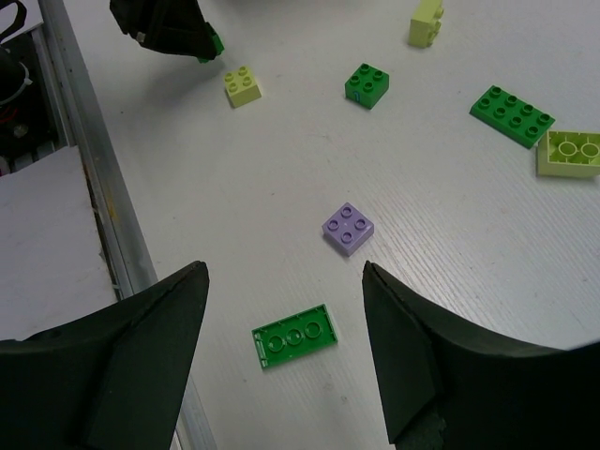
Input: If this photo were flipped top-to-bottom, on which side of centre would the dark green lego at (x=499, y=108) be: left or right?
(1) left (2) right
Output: 2
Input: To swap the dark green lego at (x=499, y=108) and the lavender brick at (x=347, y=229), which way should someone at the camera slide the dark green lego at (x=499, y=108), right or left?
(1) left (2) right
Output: 1
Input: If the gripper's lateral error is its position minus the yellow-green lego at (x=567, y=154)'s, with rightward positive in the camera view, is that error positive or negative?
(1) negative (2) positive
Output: 1
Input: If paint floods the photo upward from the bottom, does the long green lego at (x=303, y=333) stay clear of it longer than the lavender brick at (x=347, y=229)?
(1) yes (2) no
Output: 2
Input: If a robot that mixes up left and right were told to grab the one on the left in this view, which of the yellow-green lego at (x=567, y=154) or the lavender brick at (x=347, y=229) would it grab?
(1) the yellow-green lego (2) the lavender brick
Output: 1
